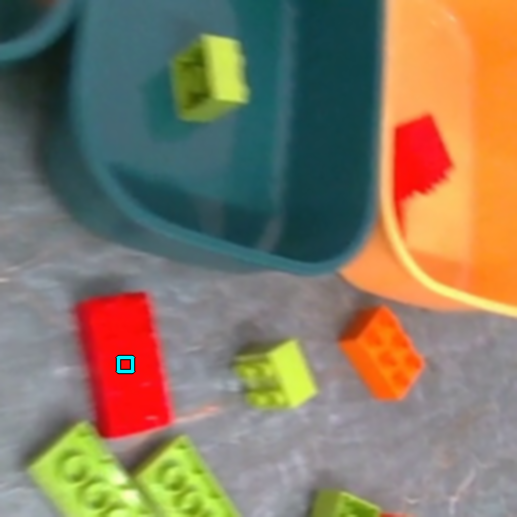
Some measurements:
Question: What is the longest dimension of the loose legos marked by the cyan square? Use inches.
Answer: Roughly 2.4 inches.

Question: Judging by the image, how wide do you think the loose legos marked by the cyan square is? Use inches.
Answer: Roughly 1.3 inches.

